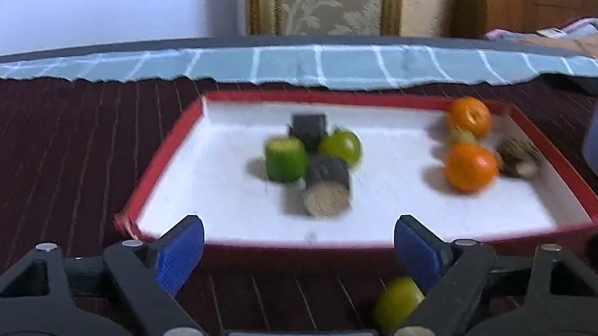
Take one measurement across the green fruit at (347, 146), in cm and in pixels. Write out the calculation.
Physical size ≈ 3.2 cm
Endpoints: (326, 136), (361, 154)
Size in the image = √((361 - 326)² + (154 - 136)²) = 39 px
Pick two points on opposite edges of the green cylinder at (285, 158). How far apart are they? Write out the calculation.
Physical size ≈ 3.8 cm
Endpoints: (284, 136), (288, 184)
Size in the image = √((288 - 284)² + (184 - 136)²) = 48 px
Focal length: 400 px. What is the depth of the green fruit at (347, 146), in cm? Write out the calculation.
Depth = focal length × physical size / size in the image = 400 × 3.2 / 39 = 32.8 cm
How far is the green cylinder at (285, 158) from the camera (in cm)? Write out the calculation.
Depth = focal length × physical size / size in the image = 400 × 3.8 / 48 = 31.7 cm
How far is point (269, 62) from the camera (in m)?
0.556
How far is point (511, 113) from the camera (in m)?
0.364
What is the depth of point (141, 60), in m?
0.576
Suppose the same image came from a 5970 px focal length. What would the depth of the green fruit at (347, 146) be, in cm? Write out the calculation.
Depth = focal length × physical size / size in the image = 5970 × 3.2 / 39 = 489.8 cm
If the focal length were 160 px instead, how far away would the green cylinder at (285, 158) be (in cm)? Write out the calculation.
Depth = focal length × physical size / size in the image = 160 × 3.8 / 48 = 12.7 cm
